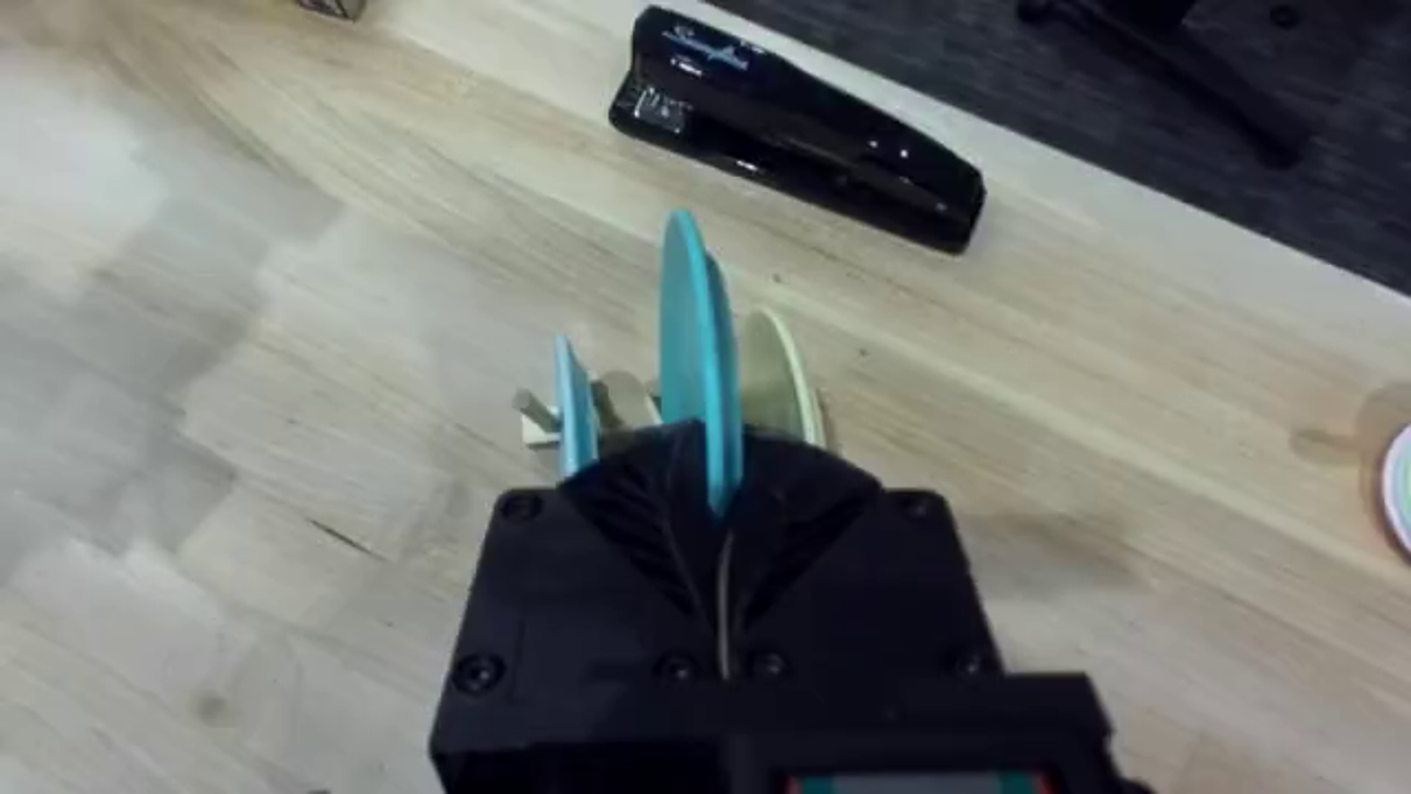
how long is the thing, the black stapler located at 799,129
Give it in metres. approximately 0.169m
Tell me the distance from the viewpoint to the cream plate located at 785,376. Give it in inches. approximately 10.3in
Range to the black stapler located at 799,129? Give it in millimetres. approximately 357mm
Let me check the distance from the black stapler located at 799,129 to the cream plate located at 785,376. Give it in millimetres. approximately 146mm
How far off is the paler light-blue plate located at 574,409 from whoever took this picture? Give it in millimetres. approximately 251mm
